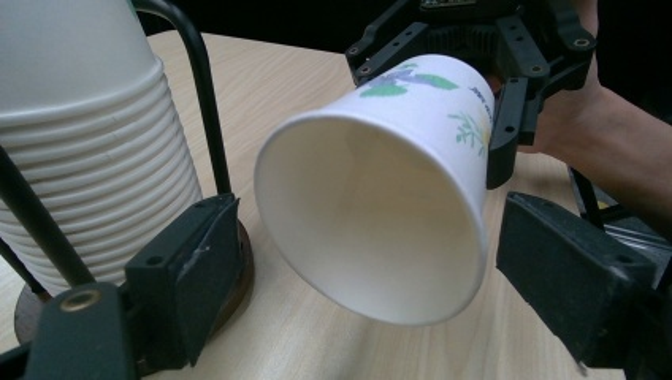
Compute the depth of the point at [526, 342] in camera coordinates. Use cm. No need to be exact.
17 centimetres
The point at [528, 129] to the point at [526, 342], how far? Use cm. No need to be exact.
11 centimetres
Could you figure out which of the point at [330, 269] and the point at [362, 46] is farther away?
the point at [362, 46]
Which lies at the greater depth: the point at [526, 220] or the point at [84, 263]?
the point at [84, 263]
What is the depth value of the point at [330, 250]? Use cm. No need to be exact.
11 centimetres
